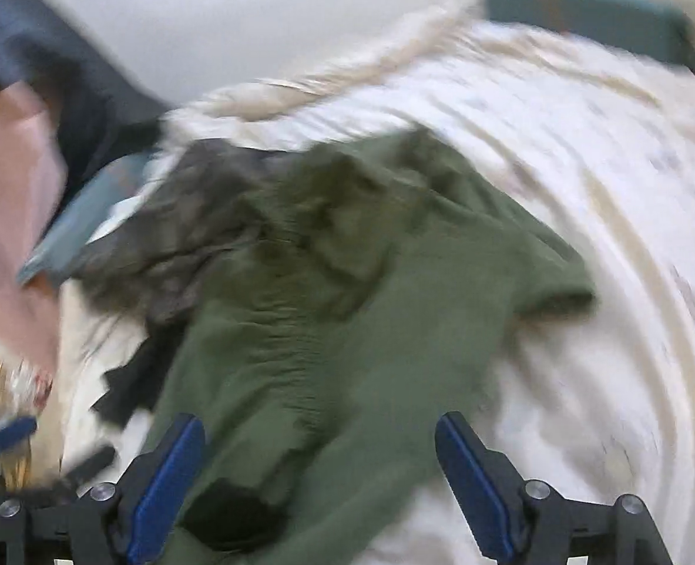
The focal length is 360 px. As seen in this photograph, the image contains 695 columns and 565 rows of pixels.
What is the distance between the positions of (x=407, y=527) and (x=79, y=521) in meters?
0.208

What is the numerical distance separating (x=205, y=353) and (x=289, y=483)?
157mm

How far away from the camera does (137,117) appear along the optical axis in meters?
0.885

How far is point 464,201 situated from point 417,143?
0.150 meters

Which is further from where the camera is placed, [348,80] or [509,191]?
[348,80]

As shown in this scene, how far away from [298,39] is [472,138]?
3.885ft

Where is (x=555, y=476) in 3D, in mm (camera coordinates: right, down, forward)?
(138, 119, 181)

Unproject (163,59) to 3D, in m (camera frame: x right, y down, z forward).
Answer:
(-0.737, -0.965, 1.162)

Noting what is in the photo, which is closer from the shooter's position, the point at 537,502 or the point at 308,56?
the point at 537,502

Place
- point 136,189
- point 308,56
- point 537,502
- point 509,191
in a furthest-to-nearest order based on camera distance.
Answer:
point 308,56, point 136,189, point 509,191, point 537,502

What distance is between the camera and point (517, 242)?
27.9cm

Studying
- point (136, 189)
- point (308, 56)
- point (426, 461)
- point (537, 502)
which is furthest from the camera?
point (308, 56)

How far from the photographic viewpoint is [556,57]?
59.3 centimetres

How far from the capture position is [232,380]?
12.57 inches

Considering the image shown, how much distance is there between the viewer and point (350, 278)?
0.375 m

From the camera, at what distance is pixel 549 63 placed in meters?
0.606

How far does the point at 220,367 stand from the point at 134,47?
4.993 feet

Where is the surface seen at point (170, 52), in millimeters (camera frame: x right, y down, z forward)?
(-702, -991, 1157)

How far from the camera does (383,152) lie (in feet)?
1.507

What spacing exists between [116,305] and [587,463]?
0.616m

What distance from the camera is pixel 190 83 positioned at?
49.67 inches

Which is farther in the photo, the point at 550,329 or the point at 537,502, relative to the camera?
the point at 550,329

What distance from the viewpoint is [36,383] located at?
4.405 feet
